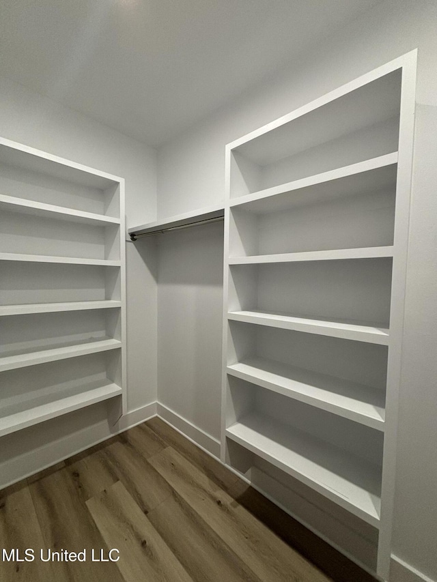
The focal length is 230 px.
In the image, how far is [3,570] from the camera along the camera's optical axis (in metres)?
1.07

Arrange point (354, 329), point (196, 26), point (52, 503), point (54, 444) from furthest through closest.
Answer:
point (54, 444), point (52, 503), point (196, 26), point (354, 329)

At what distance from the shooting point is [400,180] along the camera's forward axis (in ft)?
2.43

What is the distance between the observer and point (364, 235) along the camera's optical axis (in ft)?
3.52

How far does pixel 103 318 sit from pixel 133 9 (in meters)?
1.85

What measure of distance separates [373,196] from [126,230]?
1.82 m

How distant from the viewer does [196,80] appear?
145 centimetres

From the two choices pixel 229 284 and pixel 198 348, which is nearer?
pixel 229 284

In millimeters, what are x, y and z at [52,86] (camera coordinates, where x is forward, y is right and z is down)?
(1517, -1089, -1337)

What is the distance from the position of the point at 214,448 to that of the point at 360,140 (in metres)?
2.16

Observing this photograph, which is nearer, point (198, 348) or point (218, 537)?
point (218, 537)

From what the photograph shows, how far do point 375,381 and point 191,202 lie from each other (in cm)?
170

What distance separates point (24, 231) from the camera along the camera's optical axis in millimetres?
1544

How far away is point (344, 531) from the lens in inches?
46.3

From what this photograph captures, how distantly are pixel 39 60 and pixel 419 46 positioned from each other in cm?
191

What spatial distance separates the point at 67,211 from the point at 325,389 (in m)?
1.80

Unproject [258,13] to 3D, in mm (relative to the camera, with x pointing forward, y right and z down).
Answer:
(1066, 184, -1276)

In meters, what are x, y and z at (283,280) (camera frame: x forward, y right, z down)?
(1.35, 0.38, -0.06)

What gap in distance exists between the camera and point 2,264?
4.82 feet

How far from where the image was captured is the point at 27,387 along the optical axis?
1.59 meters

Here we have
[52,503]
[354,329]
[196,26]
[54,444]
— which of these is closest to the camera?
[354,329]

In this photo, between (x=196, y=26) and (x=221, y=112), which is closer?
(x=196, y=26)

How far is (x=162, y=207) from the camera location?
2.20 m
